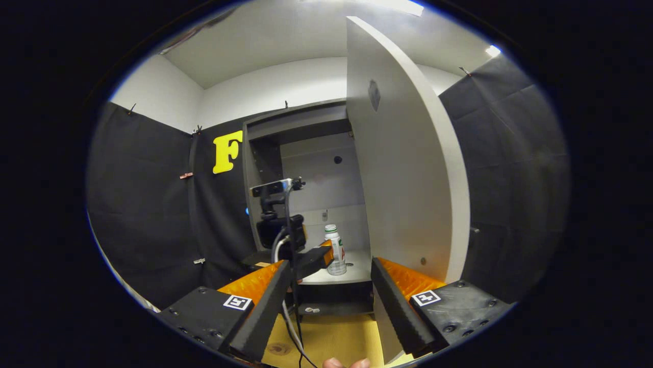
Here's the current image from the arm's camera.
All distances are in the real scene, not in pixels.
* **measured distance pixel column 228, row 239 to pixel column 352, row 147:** 107.1 cm
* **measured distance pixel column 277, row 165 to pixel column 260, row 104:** 63.5 cm
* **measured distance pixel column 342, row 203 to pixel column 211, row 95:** 157.9 cm
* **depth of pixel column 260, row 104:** 98.0 cm
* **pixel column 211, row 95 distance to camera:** 99.9 cm
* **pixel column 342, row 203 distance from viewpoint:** 82.5 cm
